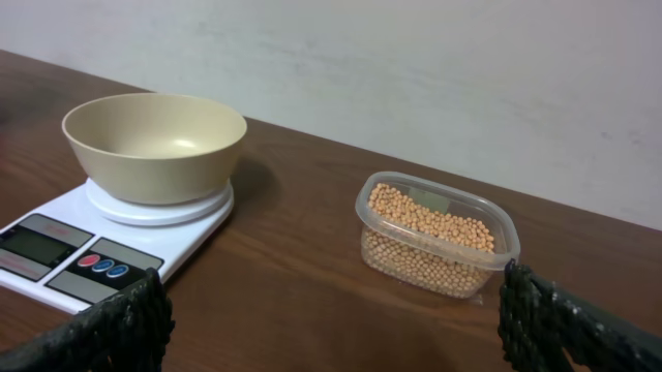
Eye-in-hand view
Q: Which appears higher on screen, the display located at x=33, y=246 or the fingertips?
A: The display located at x=33, y=246.
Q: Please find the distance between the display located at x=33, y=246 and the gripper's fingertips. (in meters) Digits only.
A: 0.312
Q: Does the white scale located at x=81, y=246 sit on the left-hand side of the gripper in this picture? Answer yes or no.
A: Yes.
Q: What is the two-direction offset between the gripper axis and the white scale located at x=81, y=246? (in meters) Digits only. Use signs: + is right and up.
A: -0.215, -0.098
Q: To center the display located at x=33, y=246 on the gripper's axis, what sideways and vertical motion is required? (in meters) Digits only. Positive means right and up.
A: -0.250, -0.094
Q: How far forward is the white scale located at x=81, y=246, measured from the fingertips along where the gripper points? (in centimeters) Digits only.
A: 16.7
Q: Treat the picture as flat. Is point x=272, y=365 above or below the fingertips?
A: Below.
